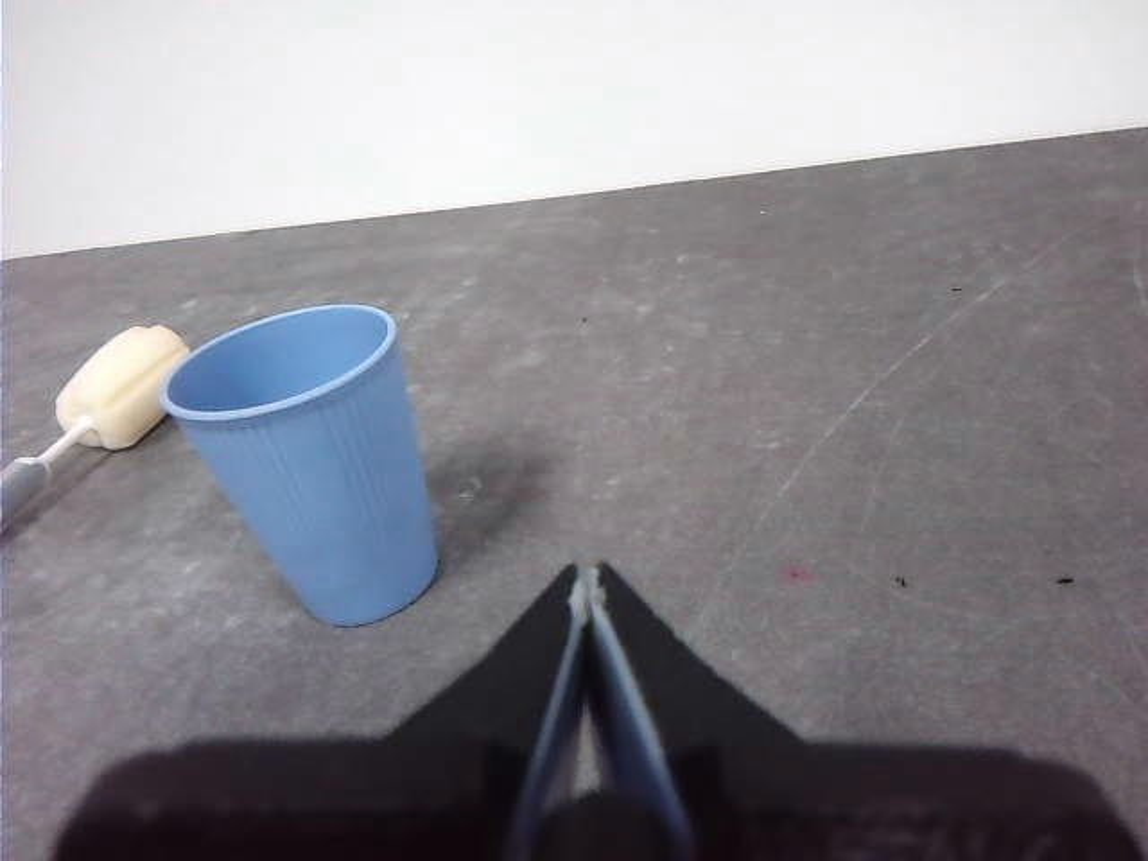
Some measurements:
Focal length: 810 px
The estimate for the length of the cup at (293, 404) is 11.9cm.
